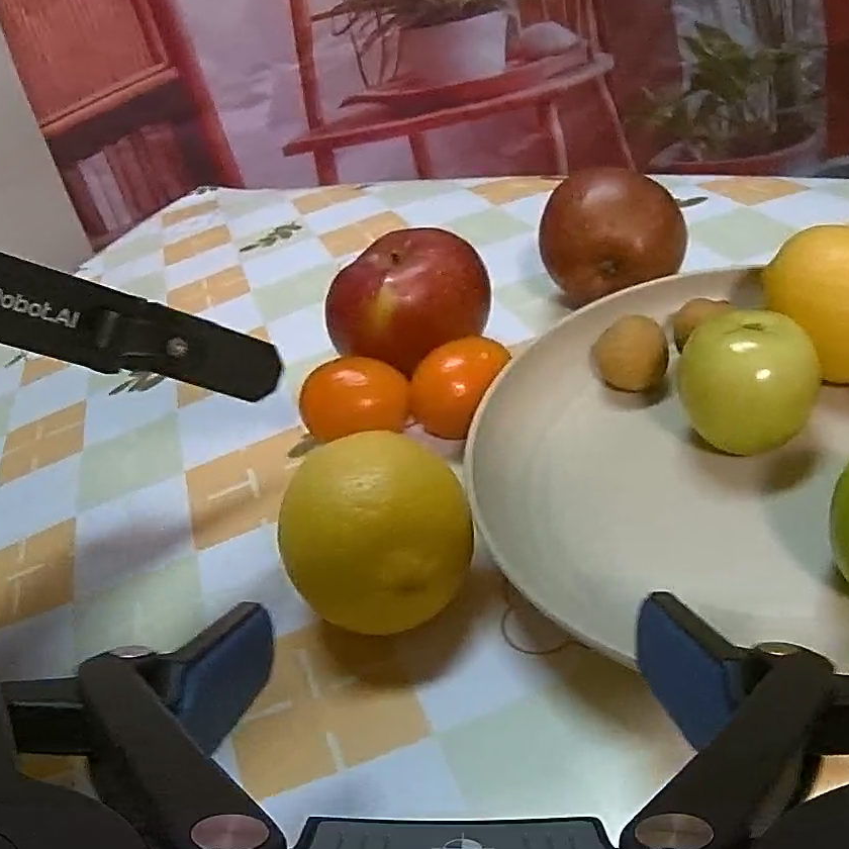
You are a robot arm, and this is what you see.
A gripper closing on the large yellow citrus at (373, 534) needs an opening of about 5.2 centimetres.
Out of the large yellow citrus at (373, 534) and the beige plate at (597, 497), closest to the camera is the large yellow citrus.
